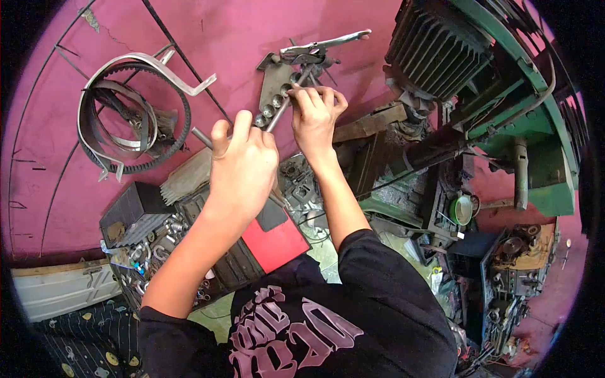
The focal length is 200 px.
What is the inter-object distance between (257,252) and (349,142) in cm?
105.2

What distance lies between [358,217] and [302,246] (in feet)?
1.020

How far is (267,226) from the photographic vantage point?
1.978 ft

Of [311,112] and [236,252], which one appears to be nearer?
[311,112]

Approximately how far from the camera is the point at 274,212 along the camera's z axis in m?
0.606

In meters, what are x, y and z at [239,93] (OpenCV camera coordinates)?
(-0.172, -0.289, 0.515)

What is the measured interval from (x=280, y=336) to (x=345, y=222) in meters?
0.257

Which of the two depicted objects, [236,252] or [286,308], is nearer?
[286,308]

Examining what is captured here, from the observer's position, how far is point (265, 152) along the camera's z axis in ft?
0.716

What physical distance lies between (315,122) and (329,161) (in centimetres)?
8.4

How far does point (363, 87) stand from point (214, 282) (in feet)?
3.824

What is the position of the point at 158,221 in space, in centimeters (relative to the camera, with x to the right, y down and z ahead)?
(-52.7, 12.0, 59.6)

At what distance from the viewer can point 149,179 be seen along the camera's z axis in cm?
53.9

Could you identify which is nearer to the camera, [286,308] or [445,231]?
[286,308]

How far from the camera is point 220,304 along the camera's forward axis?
1.349 m

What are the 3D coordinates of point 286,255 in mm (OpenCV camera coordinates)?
(-35, 222, 632)

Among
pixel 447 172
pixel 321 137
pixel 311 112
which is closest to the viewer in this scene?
pixel 311 112

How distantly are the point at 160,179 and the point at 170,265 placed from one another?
0.549 metres

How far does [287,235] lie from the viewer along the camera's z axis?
0.634 metres

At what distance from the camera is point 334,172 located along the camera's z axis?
1.189 feet

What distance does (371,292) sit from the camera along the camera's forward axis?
0.266 metres

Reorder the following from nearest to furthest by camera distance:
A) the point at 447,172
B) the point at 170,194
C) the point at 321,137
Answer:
the point at 321,137 → the point at 170,194 → the point at 447,172

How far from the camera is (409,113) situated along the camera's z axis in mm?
1528
